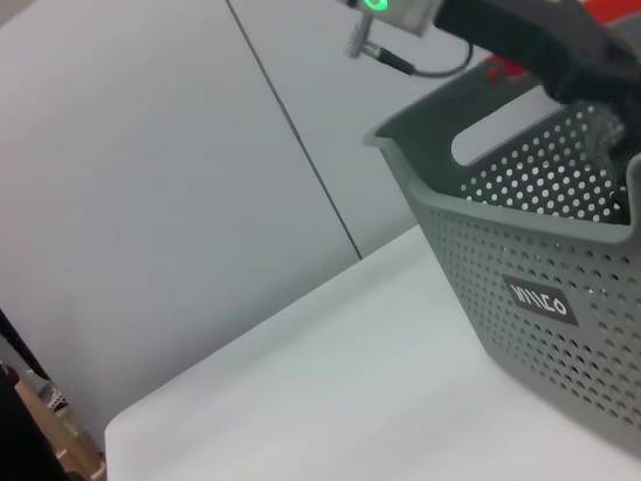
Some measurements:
Input: How far is the spot at pixel column 281, row 64 beyond the spot at pixel column 345, row 423 as seen from the camera? Measure in centimetres.
Output: Approx. 30.0 centimetres
Input: How far is the spot at pixel column 62, row 432 beyond the spot at pixel column 314, row 23 as seen from the camera? Measure in centimetres.
Output: Approx. 138.4 centimetres
Input: How far is the spot at pixel column 259, row 132 beyond the spot at pixel column 587, row 148 as seen from the camera? Measure in centimetres.
Output: Approx. 29.3 centimetres
Input: how far is the spot at pixel column 62, row 432 from the spot at pixel column 345, row 423 in real life
Measure in centimetres.
Output: Approx. 193.0 centimetres
Input: How far from the camera would you say the spot at pixel column 346, row 83 is? Measure in centimetres.
Output: Approx. 87.9 centimetres
Input: How long would a straight line from the spot at pixel column 314, row 23 to the spot at pixel column 587, row 148 be? Measure in centimetres.
Output: Approx. 40.6 centimetres
